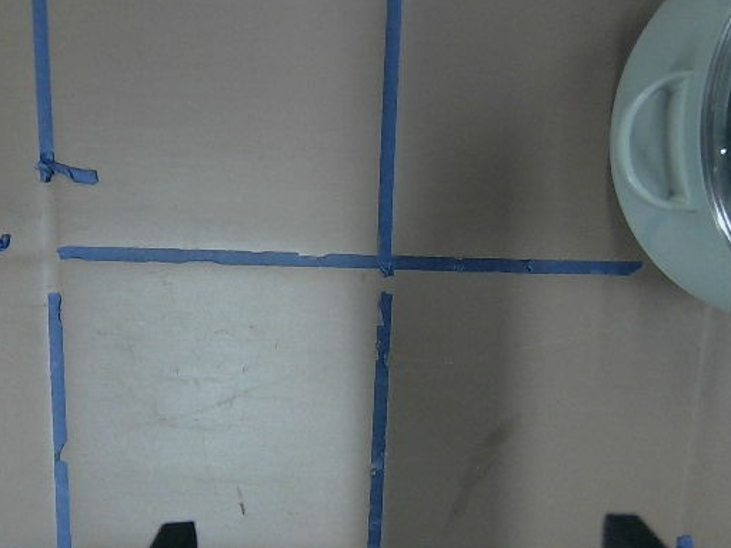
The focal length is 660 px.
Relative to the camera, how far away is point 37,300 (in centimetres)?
47.1

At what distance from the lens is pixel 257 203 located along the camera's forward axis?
0.467 metres

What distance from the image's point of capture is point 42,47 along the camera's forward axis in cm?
44.8

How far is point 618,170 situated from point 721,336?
170 mm

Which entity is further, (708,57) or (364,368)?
(364,368)

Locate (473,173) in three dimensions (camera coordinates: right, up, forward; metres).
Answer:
(0.076, 0.071, 0.469)

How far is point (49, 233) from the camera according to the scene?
0.465 m

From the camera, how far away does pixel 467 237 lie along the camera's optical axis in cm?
47.4

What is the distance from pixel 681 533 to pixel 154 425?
0.412 metres

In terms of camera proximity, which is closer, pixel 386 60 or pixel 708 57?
pixel 708 57

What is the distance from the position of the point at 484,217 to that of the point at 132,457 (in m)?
0.316

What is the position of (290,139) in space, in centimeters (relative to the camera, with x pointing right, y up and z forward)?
(-5.2, 9.4, 46.1)

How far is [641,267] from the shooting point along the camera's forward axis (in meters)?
0.481

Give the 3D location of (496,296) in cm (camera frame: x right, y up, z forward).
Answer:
(9.4, -1.6, 48.1)

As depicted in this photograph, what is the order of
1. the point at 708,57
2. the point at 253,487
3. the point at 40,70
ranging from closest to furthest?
the point at 708,57 < the point at 40,70 < the point at 253,487

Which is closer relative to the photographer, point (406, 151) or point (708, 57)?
point (708, 57)

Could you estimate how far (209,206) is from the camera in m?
0.466

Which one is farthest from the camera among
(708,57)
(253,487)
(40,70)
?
(253,487)

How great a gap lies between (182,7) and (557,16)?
0.254 m

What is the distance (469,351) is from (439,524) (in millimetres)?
138

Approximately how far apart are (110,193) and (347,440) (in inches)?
9.78

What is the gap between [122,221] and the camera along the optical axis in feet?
1.528

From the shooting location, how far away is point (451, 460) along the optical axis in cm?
49.7
